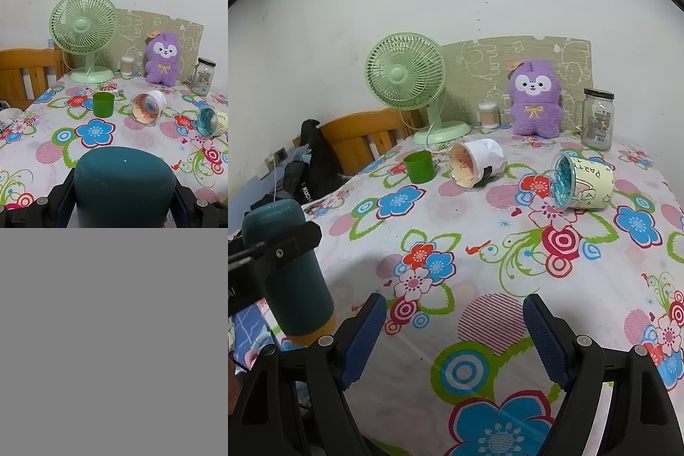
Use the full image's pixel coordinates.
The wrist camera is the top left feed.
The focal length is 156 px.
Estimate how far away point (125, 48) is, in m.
0.601
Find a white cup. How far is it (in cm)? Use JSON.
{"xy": [148, 108], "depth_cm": 40.8}
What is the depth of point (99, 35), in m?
0.411
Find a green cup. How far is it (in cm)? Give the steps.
Pixel: (103, 104)
Opposite edges: (92, 104), (113, 104)
Span in the image = 113 - 92 = 21 px
True span ≈ 4.8 cm
Depth = focal length × true span / span in the image = 156 × 4.8 / 21 = 35.7 cm
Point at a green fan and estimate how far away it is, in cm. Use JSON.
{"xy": [85, 34], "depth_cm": 39.2}
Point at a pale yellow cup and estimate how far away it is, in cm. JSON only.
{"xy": [212, 120], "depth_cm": 33.2}
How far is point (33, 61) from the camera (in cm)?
61.1
